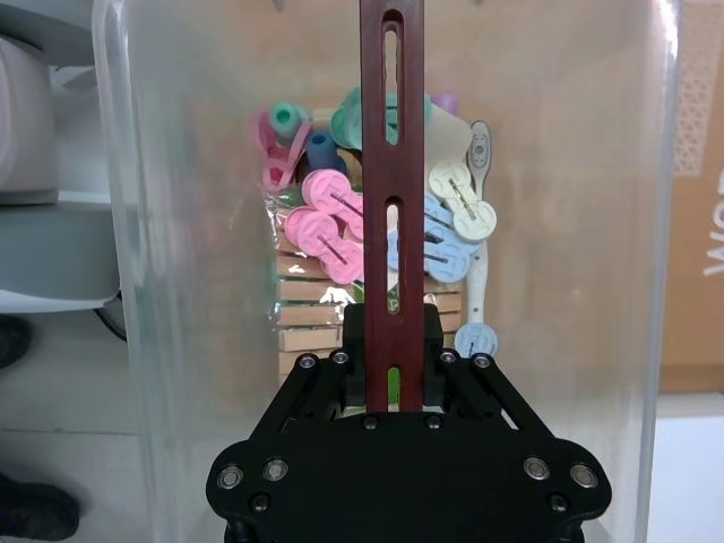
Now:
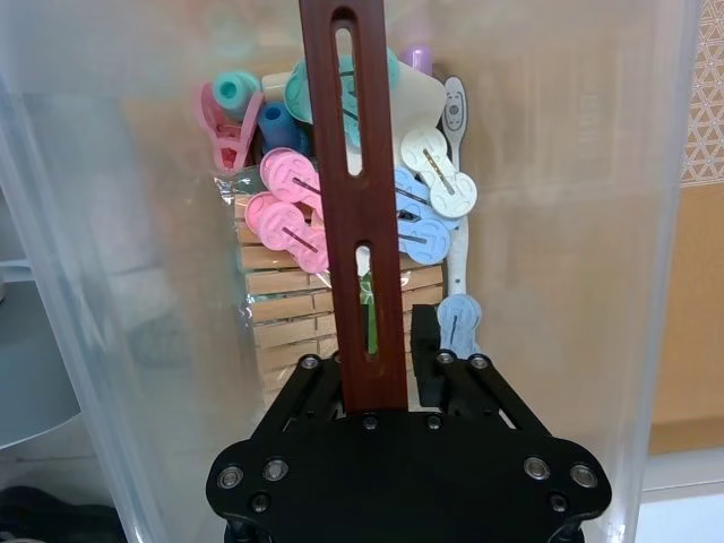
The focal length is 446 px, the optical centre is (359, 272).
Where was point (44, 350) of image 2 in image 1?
[98, 231]
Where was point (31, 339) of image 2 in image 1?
[91, 219]
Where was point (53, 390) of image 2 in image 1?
[96, 269]
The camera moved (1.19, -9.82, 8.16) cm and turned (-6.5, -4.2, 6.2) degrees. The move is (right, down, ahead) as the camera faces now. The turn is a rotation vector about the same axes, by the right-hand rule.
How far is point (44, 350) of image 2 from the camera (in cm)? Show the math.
Same point in image 1: (98, 231)
Lens distortion: small
With the camera's turn undone = (98, 231) rotated by (6.5, 4.2, -6.2) degrees = (132, 208)
Parallax in y = 208 - 350 = -142 px
Pixels from centre = 208 - 272 = -64 px
Depth = (focal length * move down - pixels from centre * move ahead) / parallax = (446 * (-9.82) - (-64) * 8.16) / (-142) = (-4379.72 - (-522.24)) / (-142) = -3857.48 / (-142) = 27.2 cm
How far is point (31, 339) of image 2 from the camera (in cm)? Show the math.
Same point in image 1: (91, 219)
Lens distortion: small
With the camera's turn undone = (91, 219) rotated by (6.5, 4.2, -6.2) degrees = (123, 197)
Parallax in y = 197 - 339 = -142 px
Pixels from centre = 197 - 272 = -75 px
Depth = (focal length * move down - pixels from centre * move ahead) / parallax = (446 * (-9.82) - (-75) * 8.16) / (-142) = (-4379.72 - (-612)) / (-142) = -3767.72 / (-142) = 26.5 cm
